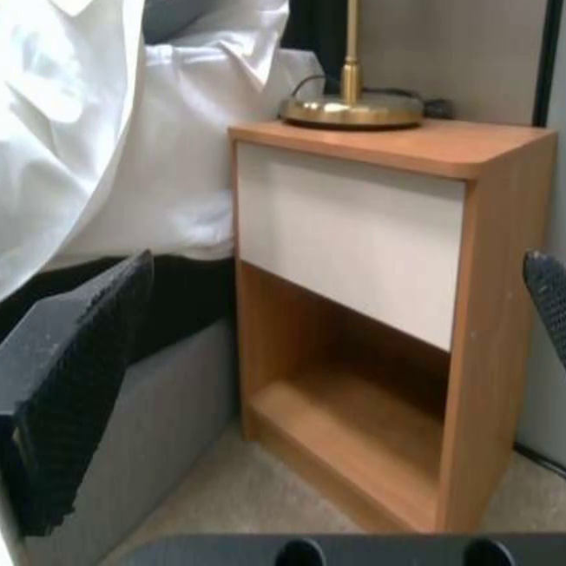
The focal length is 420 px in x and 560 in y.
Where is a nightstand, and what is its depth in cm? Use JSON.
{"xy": [386, 315], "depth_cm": 51.5}
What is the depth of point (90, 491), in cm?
57.3
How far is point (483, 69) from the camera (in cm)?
67.5
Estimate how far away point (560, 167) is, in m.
0.625
